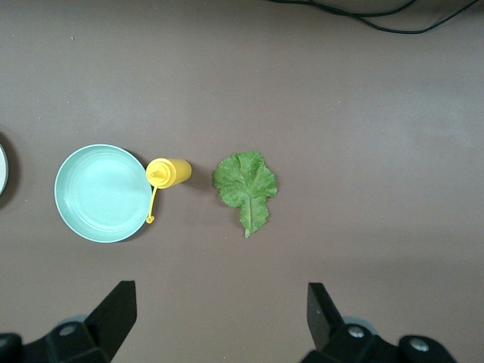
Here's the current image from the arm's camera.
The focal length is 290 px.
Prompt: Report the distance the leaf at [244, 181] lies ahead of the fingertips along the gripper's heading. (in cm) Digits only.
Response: 42.2

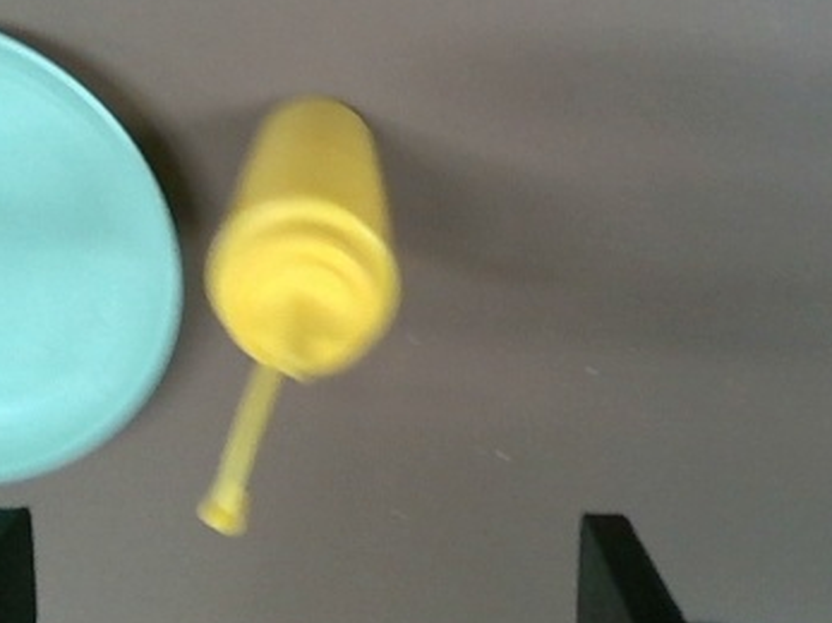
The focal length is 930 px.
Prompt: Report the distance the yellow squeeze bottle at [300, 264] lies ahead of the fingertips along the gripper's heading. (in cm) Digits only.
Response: 7.0

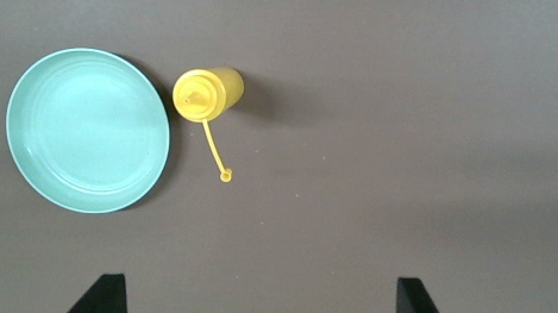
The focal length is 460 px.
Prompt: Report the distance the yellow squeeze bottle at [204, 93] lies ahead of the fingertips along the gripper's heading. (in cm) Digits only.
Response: 24.5

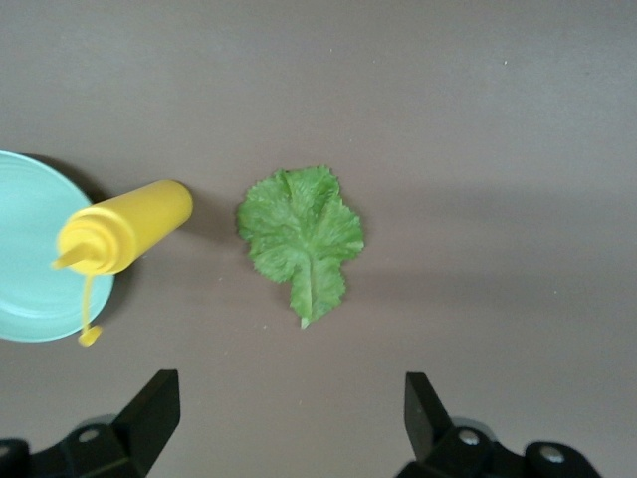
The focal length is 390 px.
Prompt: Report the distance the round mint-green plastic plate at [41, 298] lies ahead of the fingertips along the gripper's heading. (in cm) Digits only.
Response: 24.7

